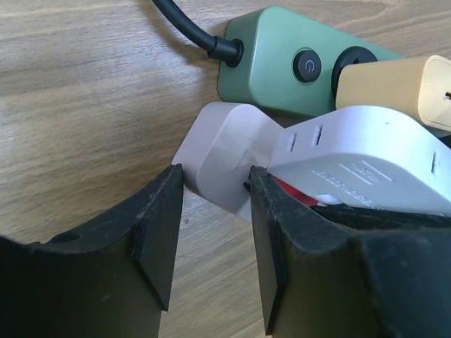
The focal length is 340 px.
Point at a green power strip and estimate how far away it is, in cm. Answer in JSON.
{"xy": [274, 34], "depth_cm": 14.9}
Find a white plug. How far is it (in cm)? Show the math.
Pixel: (232, 138)
Endpoints: (207, 198), (253, 106)
Span in pixels = √((253 − 207)² + (198 − 106)²) = 103 px
Real span ≈ 4.4 cm
Distance from the camera = focal length × real span ÷ span in pixels = 340 × 4.4 ÷ 103 = 14.5 cm
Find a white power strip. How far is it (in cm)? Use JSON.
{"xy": [361, 156], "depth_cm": 10.0}
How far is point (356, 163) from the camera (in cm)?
10.5
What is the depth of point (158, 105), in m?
0.156
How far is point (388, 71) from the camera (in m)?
0.139
